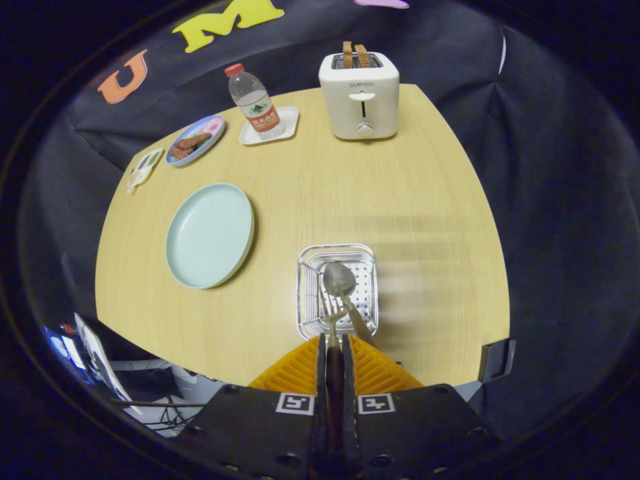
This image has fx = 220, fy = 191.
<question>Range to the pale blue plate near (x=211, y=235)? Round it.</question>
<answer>36 cm</answer>
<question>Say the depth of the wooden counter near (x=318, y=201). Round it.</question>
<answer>35 cm</answer>
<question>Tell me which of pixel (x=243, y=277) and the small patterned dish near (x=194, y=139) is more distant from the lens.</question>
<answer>The small patterned dish near (x=194, y=139)</answer>
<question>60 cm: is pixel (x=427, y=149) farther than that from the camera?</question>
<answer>No</answer>
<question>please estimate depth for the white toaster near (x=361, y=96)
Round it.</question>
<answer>25 cm</answer>
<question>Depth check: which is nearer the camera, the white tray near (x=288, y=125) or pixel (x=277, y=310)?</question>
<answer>Pixel (x=277, y=310)</answer>
